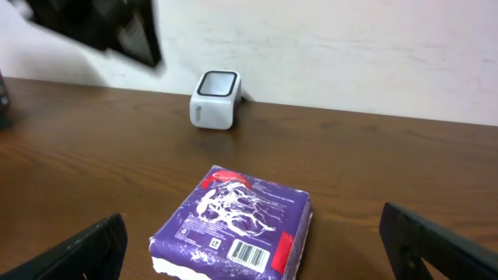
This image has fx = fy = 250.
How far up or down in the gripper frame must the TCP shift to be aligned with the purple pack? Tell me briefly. Roughly 9.7cm down.
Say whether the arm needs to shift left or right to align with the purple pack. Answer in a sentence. Pretty sure it's left.
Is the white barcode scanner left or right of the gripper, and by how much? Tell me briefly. Something like 6.1cm left.
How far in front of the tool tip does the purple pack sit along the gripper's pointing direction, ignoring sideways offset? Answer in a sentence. It's 9.1cm.
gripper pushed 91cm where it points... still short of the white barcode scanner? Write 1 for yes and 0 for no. 0
